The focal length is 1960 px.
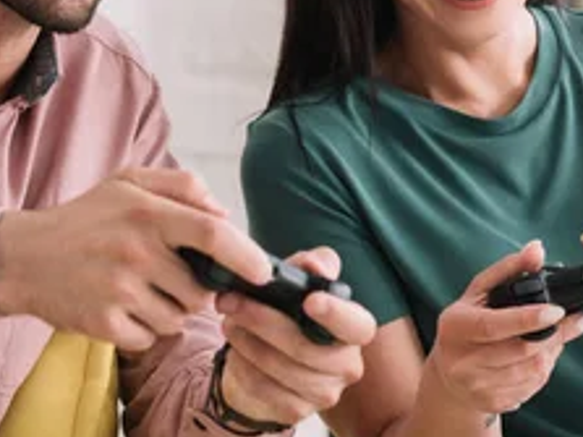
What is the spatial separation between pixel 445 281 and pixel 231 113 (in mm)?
966

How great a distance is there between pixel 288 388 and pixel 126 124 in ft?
1.31

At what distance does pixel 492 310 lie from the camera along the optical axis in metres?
1.52

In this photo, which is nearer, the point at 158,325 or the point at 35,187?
the point at 158,325

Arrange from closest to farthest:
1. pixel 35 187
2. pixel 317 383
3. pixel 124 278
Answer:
1. pixel 124 278
2. pixel 317 383
3. pixel 35 187

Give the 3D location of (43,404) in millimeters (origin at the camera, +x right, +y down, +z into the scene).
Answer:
(-208, 155, 1642)

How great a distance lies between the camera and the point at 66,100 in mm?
1714

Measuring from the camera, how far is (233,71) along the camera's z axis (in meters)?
2.71

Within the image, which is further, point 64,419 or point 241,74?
point 241,74

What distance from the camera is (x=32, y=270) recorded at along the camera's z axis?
1.21 m

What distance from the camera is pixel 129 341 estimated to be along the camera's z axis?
120cm

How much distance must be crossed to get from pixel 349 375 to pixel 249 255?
0.85 ft

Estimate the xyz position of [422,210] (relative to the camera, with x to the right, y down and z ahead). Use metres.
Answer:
(0.12, -0.01, 1.81)

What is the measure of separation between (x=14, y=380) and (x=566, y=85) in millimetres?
630

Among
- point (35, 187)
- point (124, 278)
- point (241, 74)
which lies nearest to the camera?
point (124, 278)

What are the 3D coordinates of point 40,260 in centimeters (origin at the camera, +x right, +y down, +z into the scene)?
(-15, 3, 121)

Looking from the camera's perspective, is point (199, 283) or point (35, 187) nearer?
point (199, 283)

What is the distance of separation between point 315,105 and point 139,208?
2.27ft

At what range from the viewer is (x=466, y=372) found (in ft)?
5.11

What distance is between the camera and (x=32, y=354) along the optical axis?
5.41ft

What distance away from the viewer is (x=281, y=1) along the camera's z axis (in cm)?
273

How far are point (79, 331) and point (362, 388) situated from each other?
0.58 m

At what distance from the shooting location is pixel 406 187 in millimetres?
1821
